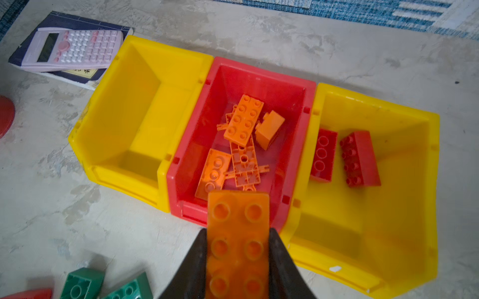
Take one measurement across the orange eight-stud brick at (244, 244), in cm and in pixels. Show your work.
Actual span ~ 2.8 cm
Endpoints: (207, 244), (268, 245)
Apparent span = sqrt((268 - 207)**2 + (245 - 244)**2) = 61 px
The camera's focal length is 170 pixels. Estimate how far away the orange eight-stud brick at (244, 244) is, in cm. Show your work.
Distance = focal length * actual span / apparent span = 170 * 2.8 / 61 = 7.8 cm
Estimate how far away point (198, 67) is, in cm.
20.9
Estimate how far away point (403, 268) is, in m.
0.15
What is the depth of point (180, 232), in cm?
22.6
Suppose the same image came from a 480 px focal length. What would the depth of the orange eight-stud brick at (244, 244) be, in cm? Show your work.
Distance = focal length * actual span / apparent span = 480 * 2.8 / 61 = 22.0 cm
